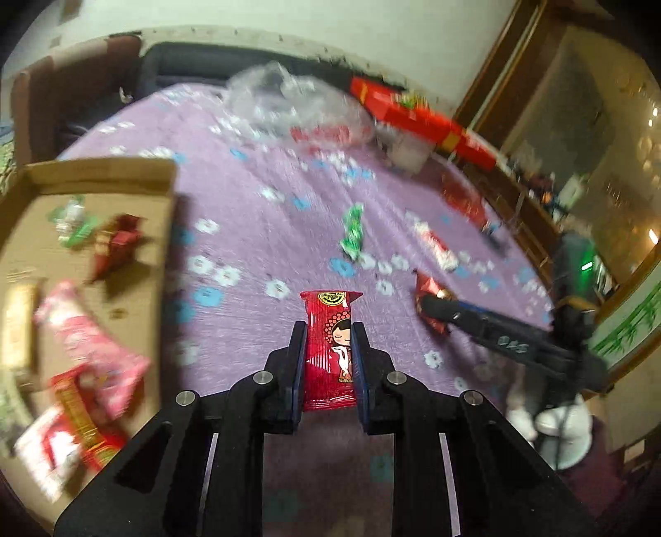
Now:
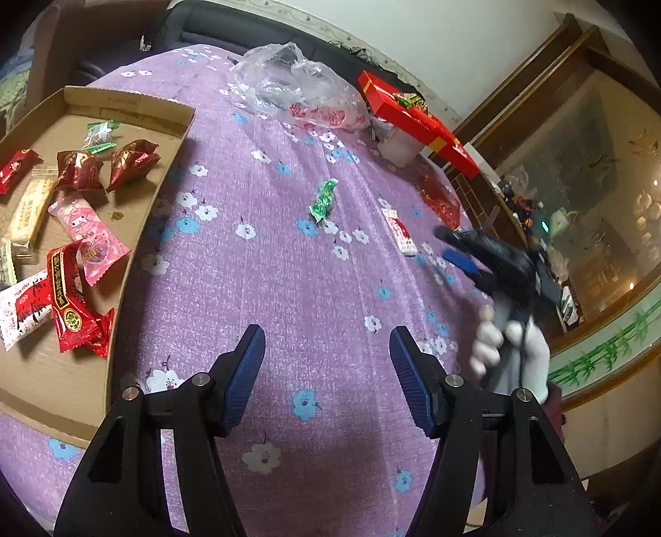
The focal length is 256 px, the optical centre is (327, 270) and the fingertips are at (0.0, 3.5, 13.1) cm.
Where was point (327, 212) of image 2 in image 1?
[360, 244]
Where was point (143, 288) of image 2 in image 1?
[175, 385]
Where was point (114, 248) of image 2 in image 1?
[126, 363]
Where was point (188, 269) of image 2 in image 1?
[221, 351]
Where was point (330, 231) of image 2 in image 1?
[368, 265]
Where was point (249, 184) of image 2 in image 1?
[267, 229]
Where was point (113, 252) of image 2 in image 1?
[126, 369]
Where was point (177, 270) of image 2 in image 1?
[208, 355]
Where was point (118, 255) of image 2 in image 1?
[133, 369]
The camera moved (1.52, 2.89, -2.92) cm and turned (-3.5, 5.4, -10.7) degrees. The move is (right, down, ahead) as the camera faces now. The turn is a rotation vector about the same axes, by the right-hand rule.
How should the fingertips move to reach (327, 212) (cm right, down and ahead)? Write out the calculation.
Same point in image 1: (360, 244)
Lens distortion: small
With the camera's turn undone = (360, 244) rotated by (3.5, -5.4, 10.7) degrees = (342, 233)
Disparity in y = 233 - 212 = 21 px
Pixels from centre = 233 - 270 = -37 px
Depth = (focal length × move down - pixels from centre × move ahead) / disparity = (256 × 2.89 - (-37) × (-2.92)) / 21 = (739.84 - 108.04) / 21 = 631.8 / 21 = 30.1 cm
Right of the camera = (x - centre x) × depth / focal length = (327 - 327) × 30.1 / 256 = 0.0 cm
Down from the camera = (y - centre y) × depth / focal length = (212 - 270) × 30.1 / 256 = -6.8 cm
Offset = (right, down, depth) - fingertips = (0.0, -6.8, 30.1) - (0.0, 3.5, 13.1) = (0.0, -10.3, 17.0) cm
Is that point where the fingertips would close? no
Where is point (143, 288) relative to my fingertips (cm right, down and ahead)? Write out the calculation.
Same point in image 1: (175, 385)
Lens distortion: too large to triangulate
Depth ≈ 14.4 cm
Right of the camera ≈ -12.9 cm
Down from the camera ≈ 1.3 cm
Offset = (right, down, depth) - fingertips = (-12.9, 1.3, 14.4) - (0.0, 3.5, 13.1) = (-12.9, -2.2, 1.3) cm
Is that point where the fingertips would close? no
